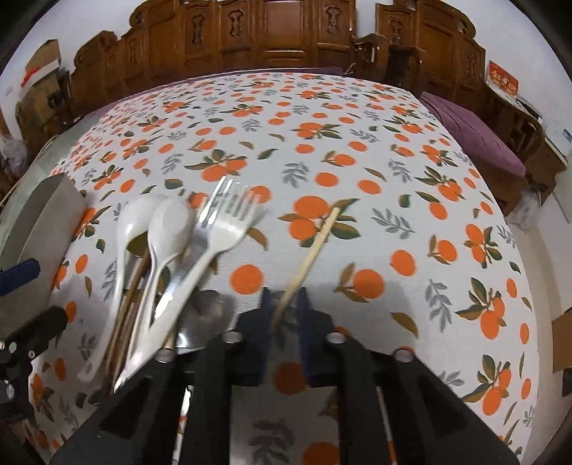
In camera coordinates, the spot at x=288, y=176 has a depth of 19 cm.
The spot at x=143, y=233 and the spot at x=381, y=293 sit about 18 cm from each other.
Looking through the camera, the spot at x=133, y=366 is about 9 cm away.
